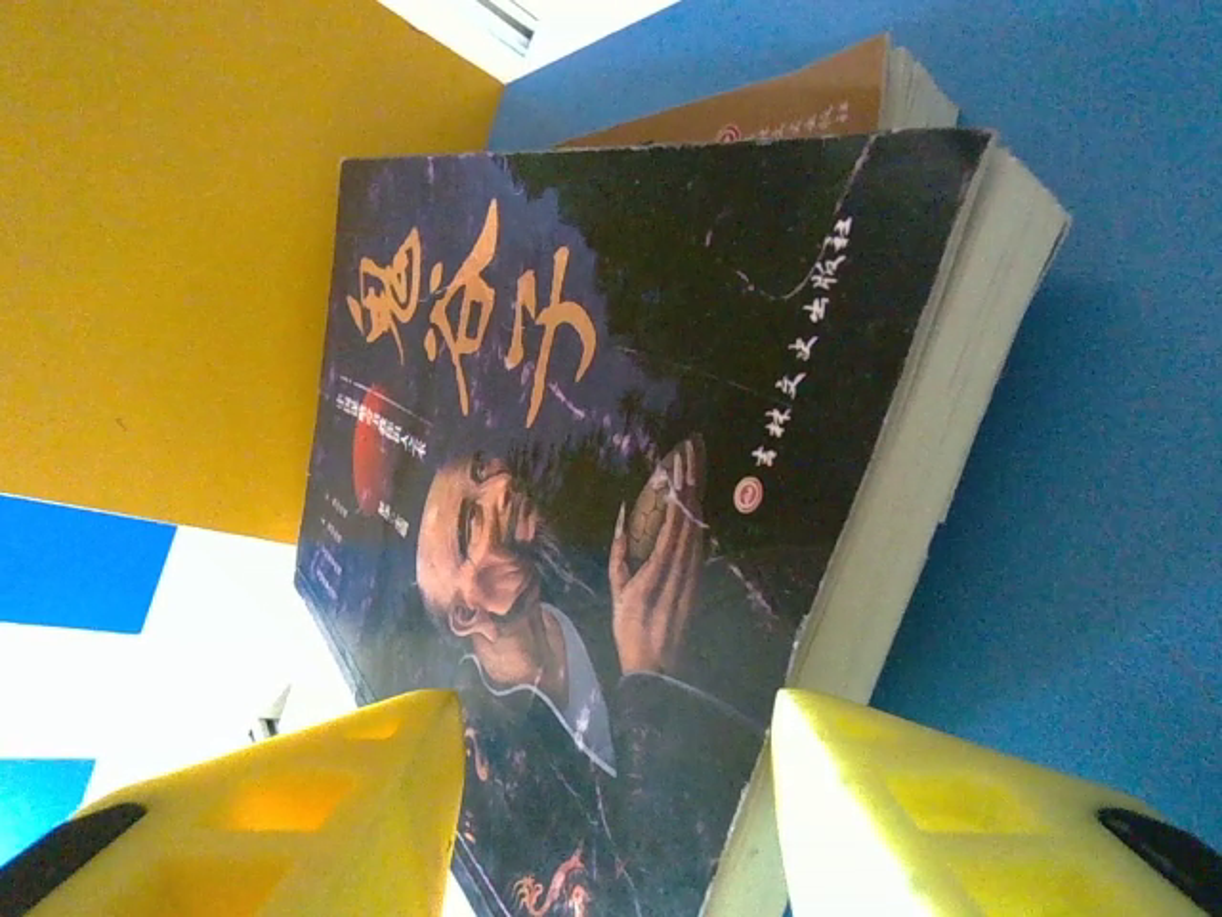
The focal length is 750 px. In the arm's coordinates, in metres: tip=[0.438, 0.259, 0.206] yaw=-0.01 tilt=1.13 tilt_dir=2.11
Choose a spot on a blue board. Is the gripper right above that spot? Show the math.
Blue board: at (1108, 478)
Where the gripper would land: (698, 732)
Error right in the picture ~ 0.049 m
Error up in the picture ~ 0.031 m
Picture right, in the arm's axes = (cos(yaw), sin(yaw)) = (cos(-0.01), sin(-0.01)) = (1.000, -0.010)
Picture up, in the arm's axes = (-sin(yaw), cos(yaw)) = (0.010, 1.000)
Move = error right * picture right + error up * picture up = 0.049 * (1.000, -0.010) + 0.031 * (0.010, 1.000) = (0.049, 0.031) m
Goal = tip + move = (0.438, 0.259) + (0.049, 0.031) = (0.487, 0.290) m
Distance to move = sqrt(0.049**2 + 0.031**2) = 0.058 m
Lined up (within 0.02 m)? 0.058 >= 0.02, so no
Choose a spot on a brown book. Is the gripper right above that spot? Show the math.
Brown book: at (764, 106)
Where the gripper would land: (698, 732)
Error right in the picture ~ 0.018 m
Error up in the picture ~ 0.107 m
Picture right, in the arm's axes = (cos(yaw), sin(yaw)) = (cos(-0.01), sin(-0.01)) = (1.000, -0.010)
Picture up, in the arm's axes = (-sin(yaw), cos(yaw)) = (0.010, 1.000)
Move = error right * picture right + error up * picture up = 0.018 * (1.000, -0.010) + 0.107 * (0.010, 1.000) = (0.019, 0.107) m
Goal = tip + move = (0.438, 0.259) + (0.019, 0.107) = (0.457, 0.366) m
Distance to move = sqrt(0.019**2 + 0.107**2) = 0.109 m
Lined up (within 0.02 m)? 0.109 >= 0.02, so no
